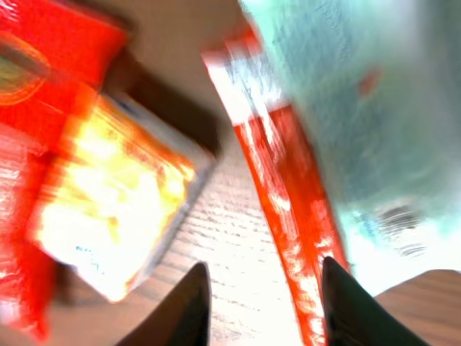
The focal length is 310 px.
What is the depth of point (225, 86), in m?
0.116
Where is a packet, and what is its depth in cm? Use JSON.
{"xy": [129, 171], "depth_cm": 11.3}
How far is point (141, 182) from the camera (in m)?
0.113
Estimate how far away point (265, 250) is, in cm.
14.5
